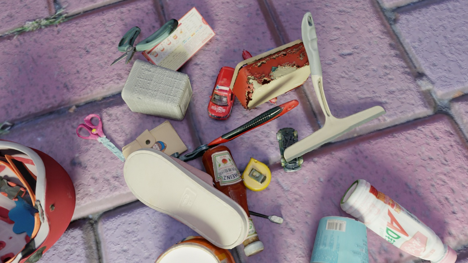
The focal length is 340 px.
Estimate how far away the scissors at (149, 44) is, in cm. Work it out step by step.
Edges: (111, 64), (178, 22)
Physical size across the line of sight: about 17.1 cm
Size in the image = sqrt((178 - 111)^2 + (64 - 22)^2) = 79 px
Distance = focal length * physical size / size in the image = 340 * 17.1 / 79 = 73.6 cm
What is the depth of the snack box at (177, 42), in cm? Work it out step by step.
Edges: (153, 64), (204, 19)
Physical size across the line of sight: about 15.1 cm
Size in the image = sqrt((204 - 153)^2 + (64 - 19)^2) = 68 px
Distance = focal length * physical size / size in the image = 340 * 15.1 / 68 = 75.5 cm
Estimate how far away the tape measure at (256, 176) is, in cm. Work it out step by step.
Edges: (264, 163), (250, 189)
Physical size across the line of sight: about 5.8 cm
Size in the image = sqrt((264 - 250)^2 + (189 - 163)^2) = 30 px
Distance = focal length * physical size / size in the image = 340 * 5.8 / 30 = 65.7 cm
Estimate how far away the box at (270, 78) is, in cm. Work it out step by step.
Edges: (232, 91), (307, 56)
Physical size across the line of sight: about 16.5 cm
Size in the image = sqrt((307 - 232)^2 + (91 - 56)^2) = 83 px
Distance = focal length * physical size / size in the image = 340 * 16.5 / 83 = 67.6 cm
